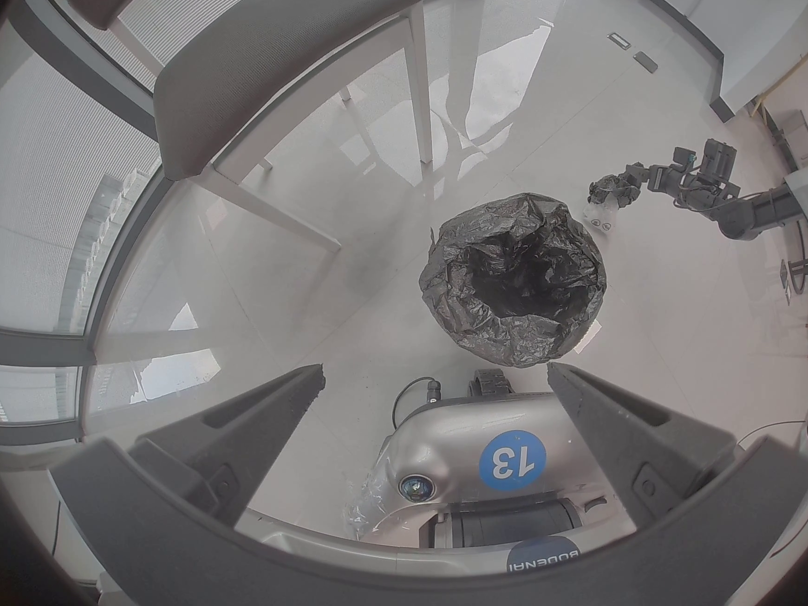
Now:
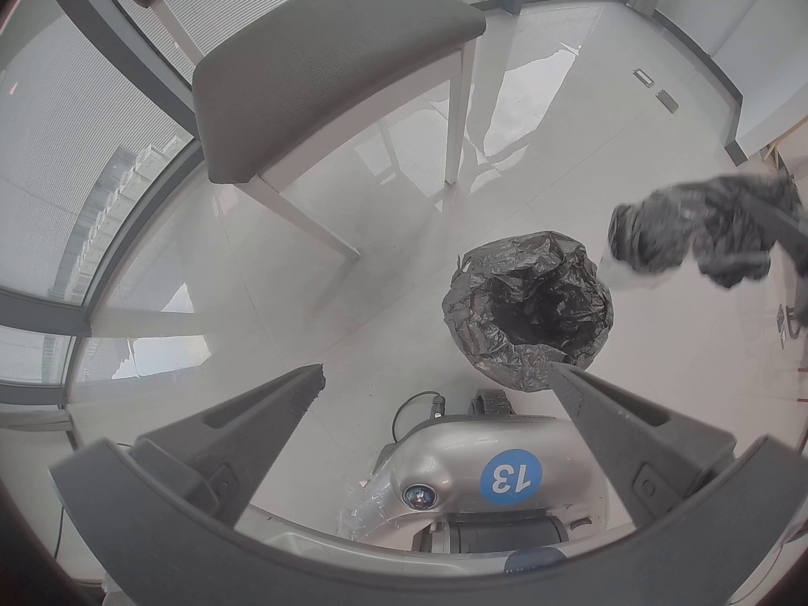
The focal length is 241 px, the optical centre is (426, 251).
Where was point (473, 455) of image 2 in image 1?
[469, 440]
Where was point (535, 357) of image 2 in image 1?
[525, 330]
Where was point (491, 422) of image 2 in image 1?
[487, 403]
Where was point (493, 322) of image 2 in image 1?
[475, 295]
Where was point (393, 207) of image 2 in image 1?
[370, 194]
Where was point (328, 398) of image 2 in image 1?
[326, 396]
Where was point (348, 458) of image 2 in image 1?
[352, 454]
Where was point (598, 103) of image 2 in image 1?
[573, 69]
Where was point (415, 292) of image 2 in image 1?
[400, 277]
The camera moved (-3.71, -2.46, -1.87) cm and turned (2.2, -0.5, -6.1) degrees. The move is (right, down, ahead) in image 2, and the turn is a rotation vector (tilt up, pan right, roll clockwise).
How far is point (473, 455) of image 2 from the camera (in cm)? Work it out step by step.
In image 1: (469, 440)
Lens distortion: too large to triangulate
Depth ≈ 28.5 cm
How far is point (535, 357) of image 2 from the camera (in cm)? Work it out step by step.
In image 1: (525, 330)
Lens distortion: too large to triangulate
Depth ≈ 32.7 cm
